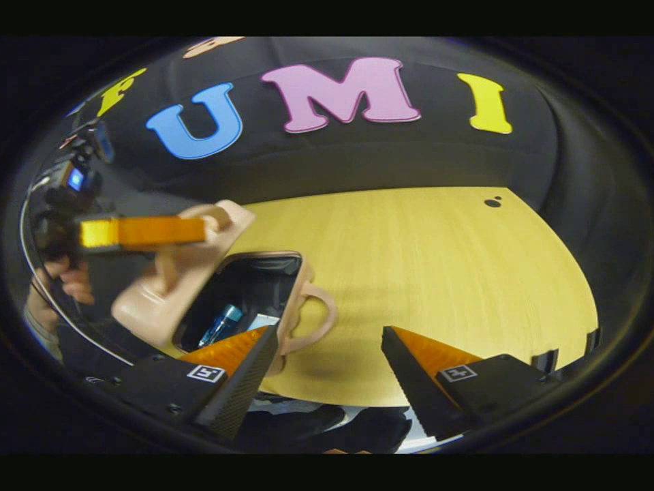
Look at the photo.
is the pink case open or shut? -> it's open
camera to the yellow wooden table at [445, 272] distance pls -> around 0.332 metres
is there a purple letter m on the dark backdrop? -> yes, there is
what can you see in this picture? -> there's a pink case with a few blue things in it, a light wooden table, colourful letters on a dark backdrop, gripper fingers and part of someone's hand.
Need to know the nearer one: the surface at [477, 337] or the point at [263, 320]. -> the surface at [477, 337]
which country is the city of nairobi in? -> nairobi is in kenya.
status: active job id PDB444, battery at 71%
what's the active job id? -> the active job id is PDB444.
